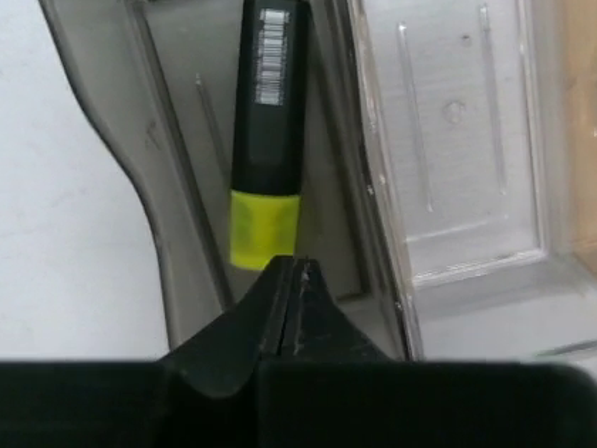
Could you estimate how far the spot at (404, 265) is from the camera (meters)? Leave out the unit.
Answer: 0.240
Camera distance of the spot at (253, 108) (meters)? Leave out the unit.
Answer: 0.202
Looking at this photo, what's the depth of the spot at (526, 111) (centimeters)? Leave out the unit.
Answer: 22.4
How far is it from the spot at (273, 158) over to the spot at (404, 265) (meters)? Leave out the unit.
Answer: 0.077
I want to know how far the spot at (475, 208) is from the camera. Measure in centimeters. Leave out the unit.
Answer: 24.0
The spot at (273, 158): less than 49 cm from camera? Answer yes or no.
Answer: Yes.
